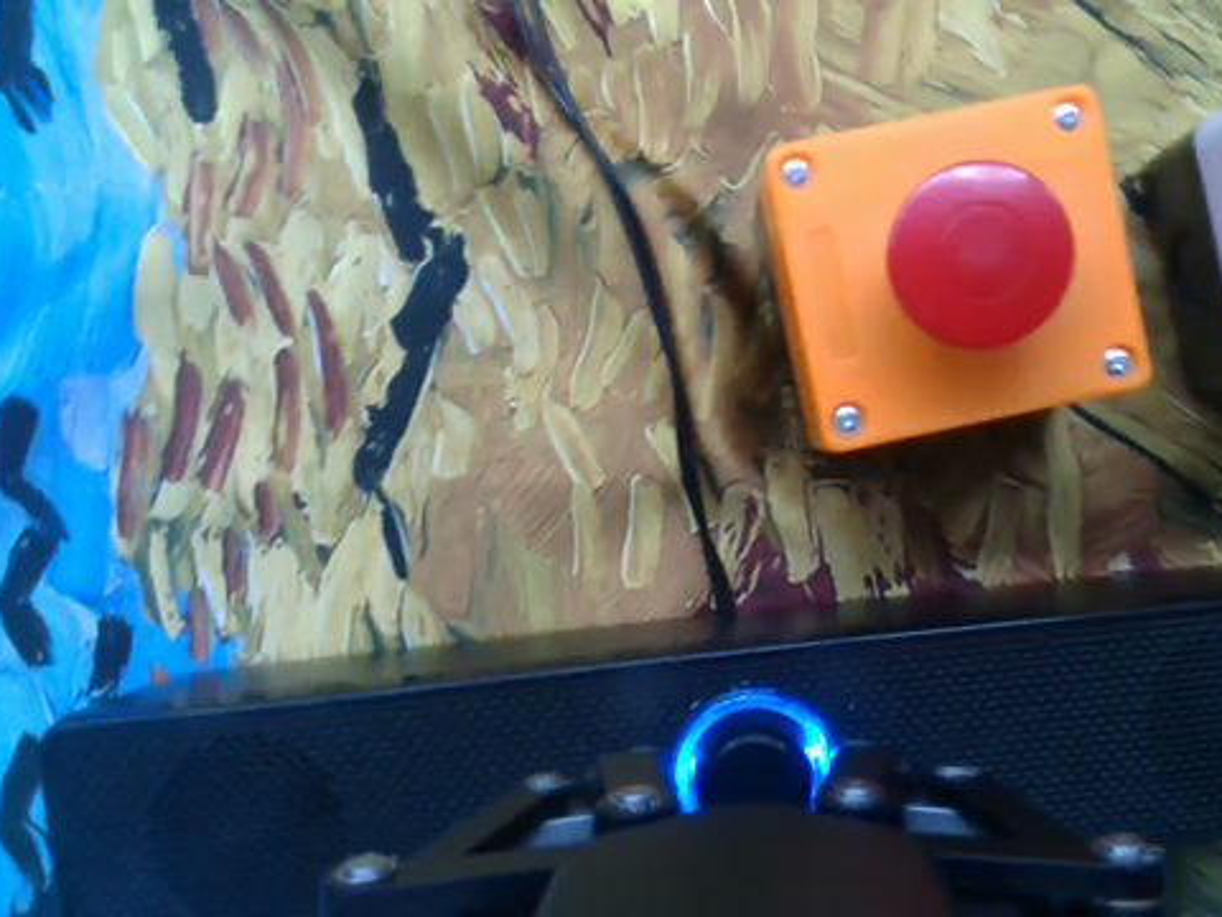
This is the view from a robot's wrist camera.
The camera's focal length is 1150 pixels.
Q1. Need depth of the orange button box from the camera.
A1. Approximately 23.5 cm.

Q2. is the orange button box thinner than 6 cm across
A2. No.

